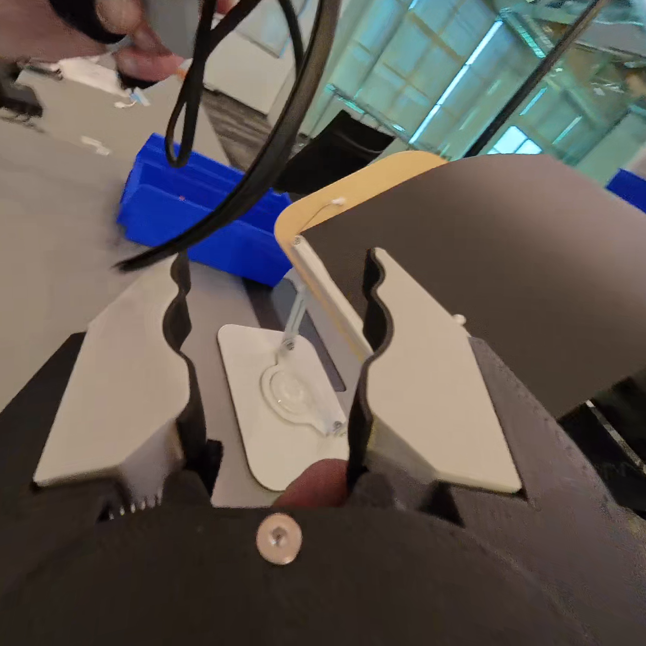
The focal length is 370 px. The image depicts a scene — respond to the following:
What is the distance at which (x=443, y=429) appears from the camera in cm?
7.5

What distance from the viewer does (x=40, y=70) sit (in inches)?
32.74

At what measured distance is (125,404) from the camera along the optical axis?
0.070 metres

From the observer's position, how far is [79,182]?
1.760 ft

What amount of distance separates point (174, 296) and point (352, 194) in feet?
1.313

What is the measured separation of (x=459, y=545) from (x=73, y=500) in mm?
57

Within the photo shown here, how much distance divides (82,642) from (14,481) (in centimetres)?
2.9

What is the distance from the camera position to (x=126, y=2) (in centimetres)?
11.5

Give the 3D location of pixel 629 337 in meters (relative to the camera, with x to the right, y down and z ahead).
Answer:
(0.252, 0.007, 0.353)

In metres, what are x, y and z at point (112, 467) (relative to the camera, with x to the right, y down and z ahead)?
(-0.036, 0.024, 0.060)

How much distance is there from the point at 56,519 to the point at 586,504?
8.1 centimetres

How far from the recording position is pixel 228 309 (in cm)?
54.4

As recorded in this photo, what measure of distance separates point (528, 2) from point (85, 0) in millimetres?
6045

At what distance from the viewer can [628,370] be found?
0.338 metres

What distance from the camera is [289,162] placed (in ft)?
4.114

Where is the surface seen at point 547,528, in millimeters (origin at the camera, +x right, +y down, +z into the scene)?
(32, 29, 63)

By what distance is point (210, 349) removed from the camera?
1.532 feet
